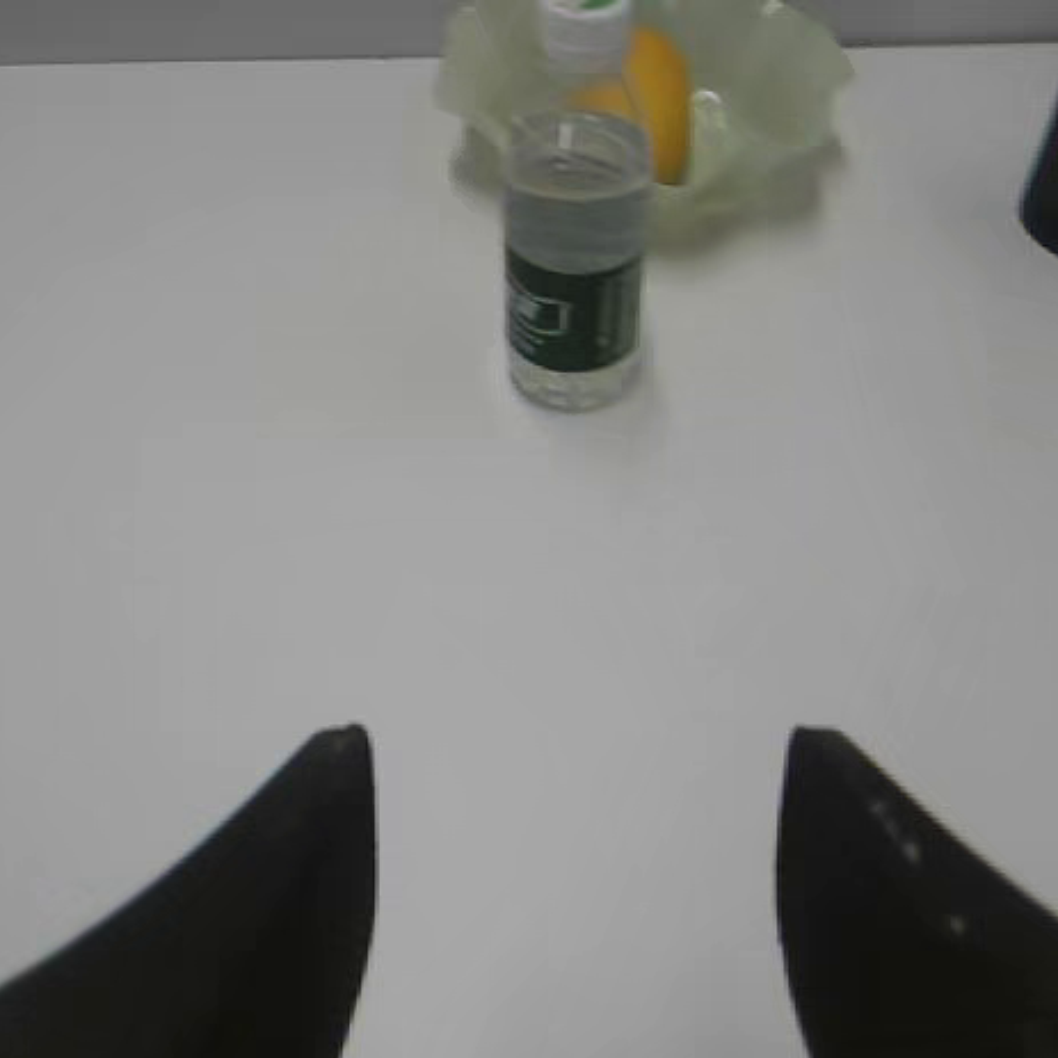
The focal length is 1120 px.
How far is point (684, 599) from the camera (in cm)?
42.1
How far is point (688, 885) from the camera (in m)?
0.350
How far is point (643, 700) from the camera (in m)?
0.392
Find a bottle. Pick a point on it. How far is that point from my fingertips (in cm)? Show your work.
Where the fingertips would meet: pixel (574, 839), depth ≈ 12.0 cm
Bottle: pixel (576, 172), depth ≈ 40.3 cm
Forward = object depth - fingertip depth = 40.3 - 12.0 = 28.3 cm
Right of the fingertips ≈ 0.7 cm
Down from the fingertips ≈ -15.5 cm
Distance = √(forward² + right² + down²) = √(28.3² + 0.7² + (-15.5)²) = 32.3 cm
